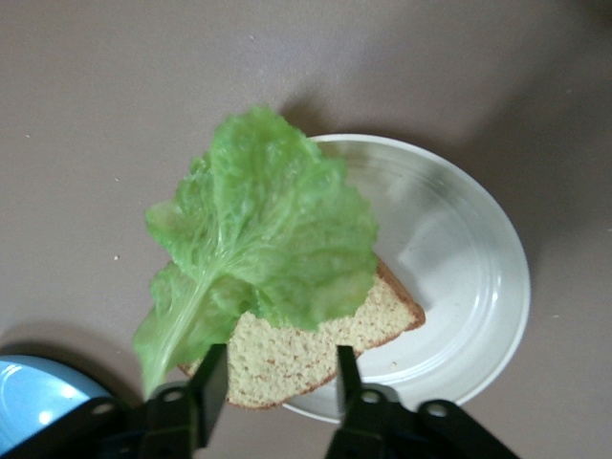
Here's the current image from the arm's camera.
[INFO] the lettuce seen at (266, 233) relative offset (hand frame) (centimetres; positive means left and down and forward): (0.8, -5.7, 1.2)
[INFO] lateral move to align with the bread slice seen at (277, 363) (centimetres; positive means left): 0.8
[INFO] forward gap from the fingertips along the approach axis to the bread slice seen at (277, 363) (centimetres): 6.7
